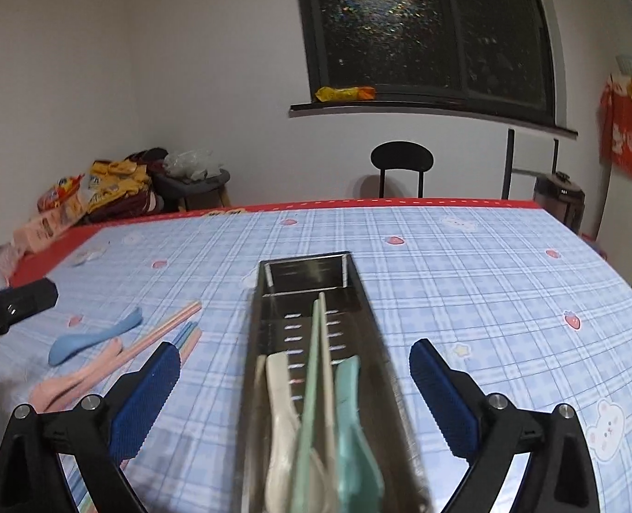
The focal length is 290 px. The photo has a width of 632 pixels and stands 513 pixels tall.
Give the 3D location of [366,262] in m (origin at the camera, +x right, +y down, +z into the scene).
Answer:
(0.063, 0.007, 0.356)

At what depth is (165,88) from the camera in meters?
1.043

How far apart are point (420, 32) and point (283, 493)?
1.560 m

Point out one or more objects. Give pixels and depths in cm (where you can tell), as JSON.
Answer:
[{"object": "blue spoon", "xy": [91, 340], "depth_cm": 23.7}, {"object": "white spoon", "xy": [283, 416], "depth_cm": 15.8}, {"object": "metal tray", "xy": [262, 324], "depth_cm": 22.8}, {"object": "dark window", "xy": [424, 27]}, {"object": "black chair", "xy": [401, 162], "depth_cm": 101.7}, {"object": "pink spoon", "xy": [63, 386], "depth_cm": 17.2}]

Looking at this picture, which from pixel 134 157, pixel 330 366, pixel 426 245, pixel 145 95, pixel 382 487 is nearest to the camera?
pixel 382 487

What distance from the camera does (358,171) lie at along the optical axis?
4.022 feet

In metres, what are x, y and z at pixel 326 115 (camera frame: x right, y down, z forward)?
(0.054, -0.602, 1.114)

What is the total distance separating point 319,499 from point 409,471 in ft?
0.174

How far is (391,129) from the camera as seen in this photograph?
3.686 ft

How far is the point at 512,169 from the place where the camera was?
3.730 feet

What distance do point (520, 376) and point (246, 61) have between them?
4.401 feet

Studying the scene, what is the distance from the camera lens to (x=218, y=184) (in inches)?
42.57

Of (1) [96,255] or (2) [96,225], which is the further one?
(2) [96,225]

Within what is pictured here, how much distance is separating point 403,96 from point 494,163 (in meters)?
0.544

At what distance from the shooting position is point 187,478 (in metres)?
0.133

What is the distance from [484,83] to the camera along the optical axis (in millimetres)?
1064

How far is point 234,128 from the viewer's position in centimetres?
115.1

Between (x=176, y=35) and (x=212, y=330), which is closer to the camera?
(x=212, y=330)
